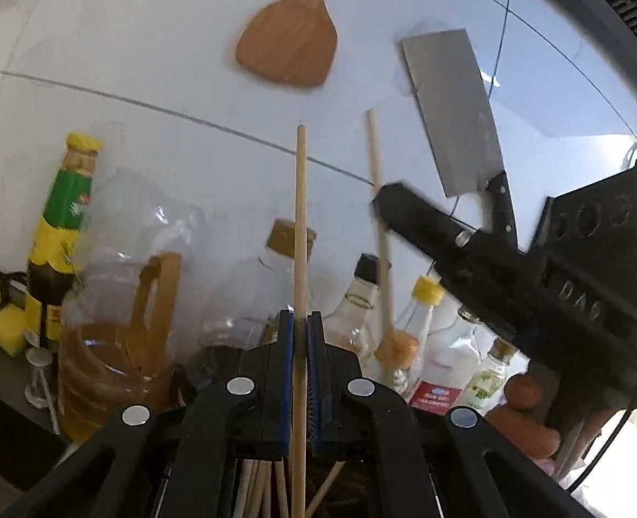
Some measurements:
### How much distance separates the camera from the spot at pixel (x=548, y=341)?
11.8 cm

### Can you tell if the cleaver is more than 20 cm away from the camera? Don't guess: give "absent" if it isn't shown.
Yes

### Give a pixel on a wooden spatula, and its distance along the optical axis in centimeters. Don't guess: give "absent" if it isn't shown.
(x=290, y=43), 28.1 cm

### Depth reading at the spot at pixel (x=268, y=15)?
26.9 cm

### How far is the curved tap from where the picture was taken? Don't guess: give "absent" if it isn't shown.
absent

